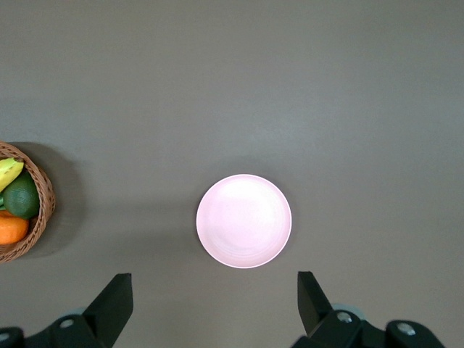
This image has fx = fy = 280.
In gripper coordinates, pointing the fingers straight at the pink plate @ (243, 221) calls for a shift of 4 centimeters right and 9 centimeters down.
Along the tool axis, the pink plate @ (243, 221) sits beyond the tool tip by 43 centimeters.
